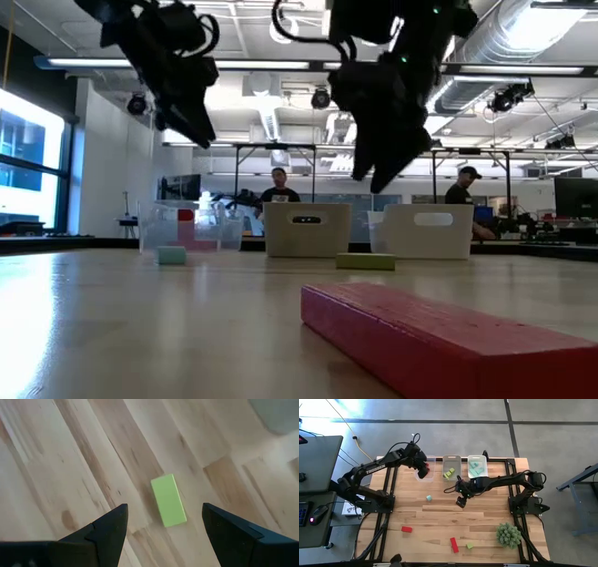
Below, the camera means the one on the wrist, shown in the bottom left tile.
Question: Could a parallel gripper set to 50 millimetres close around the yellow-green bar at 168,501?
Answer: yes

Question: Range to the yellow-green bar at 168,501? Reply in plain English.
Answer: Roughly 186 millimetres from the viewpoint.

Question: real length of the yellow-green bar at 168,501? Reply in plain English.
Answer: My estimate is 62 millimetres.

